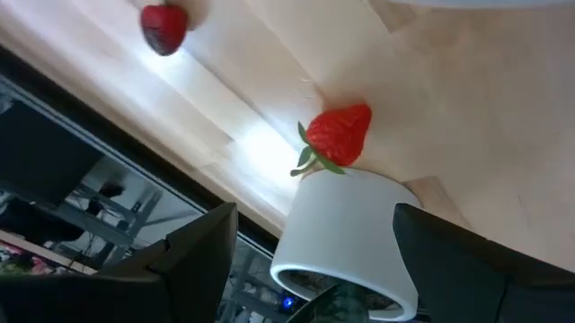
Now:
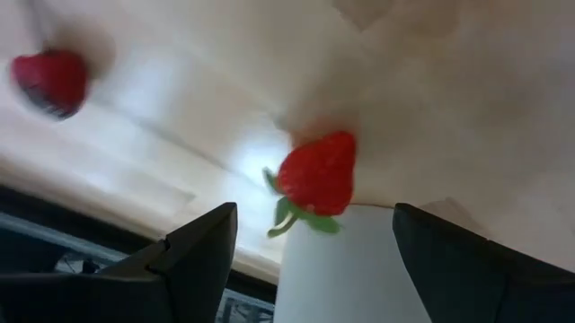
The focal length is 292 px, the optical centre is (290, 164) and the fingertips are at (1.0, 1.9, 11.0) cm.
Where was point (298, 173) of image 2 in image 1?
[324, 129]
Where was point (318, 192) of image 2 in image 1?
[336, 145]
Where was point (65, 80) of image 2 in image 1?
[174, 27]
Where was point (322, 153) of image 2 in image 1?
[344, 117]
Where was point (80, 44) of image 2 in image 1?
[188, 3]
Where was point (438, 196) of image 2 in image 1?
[425, 171]
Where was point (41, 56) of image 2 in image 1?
[164, 8]
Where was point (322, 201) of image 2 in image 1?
[338, 152]
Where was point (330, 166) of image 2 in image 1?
[349, 128]
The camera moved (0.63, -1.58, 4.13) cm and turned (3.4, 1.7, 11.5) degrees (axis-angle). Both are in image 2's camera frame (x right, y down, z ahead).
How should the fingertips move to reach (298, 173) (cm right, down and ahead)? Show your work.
In image 1: (324, 129)
Lens distortion: small
With the camera's turn undone = (324, 129) rotated by (-3.4, -1.7, -11.5) degrees = (309, 141)
Parallax in y = 141 - 173 = -32 px
Pixels from centre = 141 - 164 = -23 px
Depth = (focal length * move down - pixels from centre * move ahead) / parallax = (292 * (-1.58) - (-23) * 4.13) / (-32) = (-461.36 - (-94.99)) / (-32) = -366.37 / (-32) = 11.4 cm
Right of the camera = (x - centre x) * depth / focal length = (298 - 290) * 11.4 / 292 = 0.3 cm
Down from the camera = (y - centre y) * depth / focal length = (173 - 164) * 11.4 / 292 = 0.4 cm
Offset = (right, down, depth) - fingertips = (0.3, 0.4, 11.4) - (1.0, 1.9, 11.0) = (-0.7, -1.5, 0.4) cm
Between the fingers? maybe
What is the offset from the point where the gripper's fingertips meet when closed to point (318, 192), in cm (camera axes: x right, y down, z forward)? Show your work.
In image 1: (336, 145)
Lens distortion: small
With the camera's turn undone = (336, 145) rotated by (-3.4, -1.7, -11.5) degrees = (324, 154)
Parallax in y = 154 - 192 = -38 px
Pixels from centre = 154 - 164 = -10 px
Depth = (focal length * move down - pixels from centre * move ahead) / parallax = (292 * (-1.58) - (-10) * 4.13) / (-38) = (-461.36 - (-41.3)) / (-38) = -420.06 / (-38) = 11.1 cm
Right of the camera = (x - centre x) * depth / focal length = (318 - 290) * 11.1 / 292 = 1.1 cm
Down from the camera = (y - centre y) * depth / focal length = (192 - 164) * 11.1 / 292 = 1.1 cm
Offset = (right, down, depth) - fingertips = (1.1, 1.1, 11.1) - (1.0, 1.9, 11.0) = (0.1, -0.8, 0.1) cm
Between the fingers? yes
